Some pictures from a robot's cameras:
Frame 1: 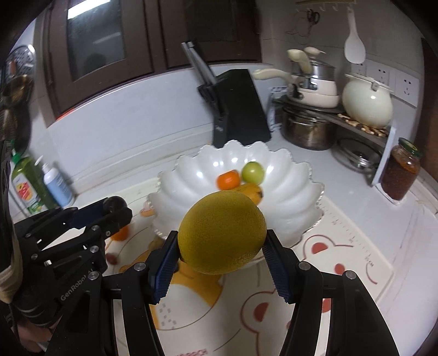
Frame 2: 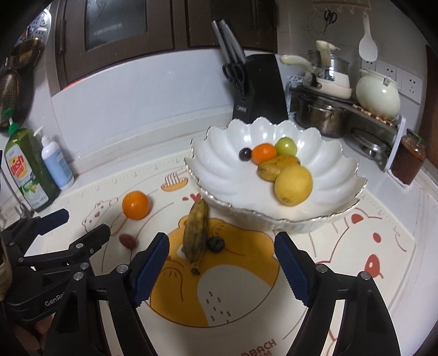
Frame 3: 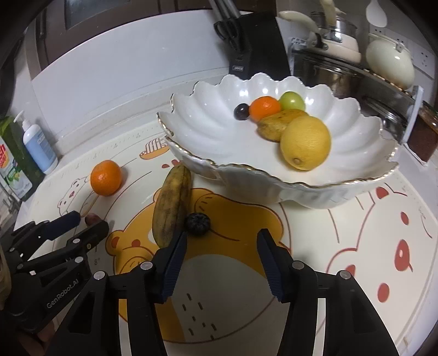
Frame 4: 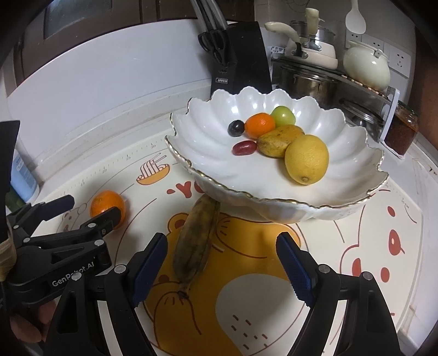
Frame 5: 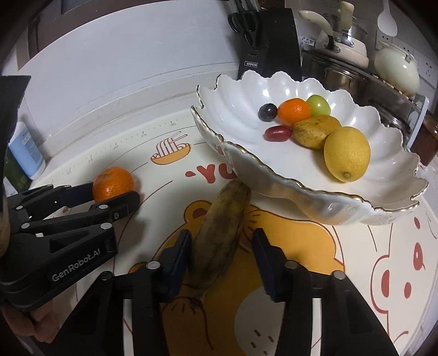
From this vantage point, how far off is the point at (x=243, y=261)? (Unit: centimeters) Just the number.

11.5

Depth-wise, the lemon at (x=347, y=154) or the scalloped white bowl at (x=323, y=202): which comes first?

scalloped white bowl

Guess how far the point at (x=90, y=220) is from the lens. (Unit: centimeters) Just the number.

8.0

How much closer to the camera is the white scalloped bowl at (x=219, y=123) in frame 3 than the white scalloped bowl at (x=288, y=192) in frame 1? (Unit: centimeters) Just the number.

6.5

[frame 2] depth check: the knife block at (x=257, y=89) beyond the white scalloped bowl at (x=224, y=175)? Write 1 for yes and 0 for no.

1

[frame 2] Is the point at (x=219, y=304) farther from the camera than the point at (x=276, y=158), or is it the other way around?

point at (x=276, y=158)

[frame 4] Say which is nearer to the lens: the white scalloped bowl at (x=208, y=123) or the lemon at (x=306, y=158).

lemon

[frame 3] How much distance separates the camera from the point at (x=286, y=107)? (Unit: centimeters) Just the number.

22.1

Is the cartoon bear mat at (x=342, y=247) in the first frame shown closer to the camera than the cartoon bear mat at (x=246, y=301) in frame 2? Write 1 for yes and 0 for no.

0

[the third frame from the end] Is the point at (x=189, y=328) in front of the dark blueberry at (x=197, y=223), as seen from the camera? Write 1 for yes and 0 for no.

1

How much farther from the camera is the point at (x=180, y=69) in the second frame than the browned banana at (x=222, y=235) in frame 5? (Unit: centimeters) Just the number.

25.2

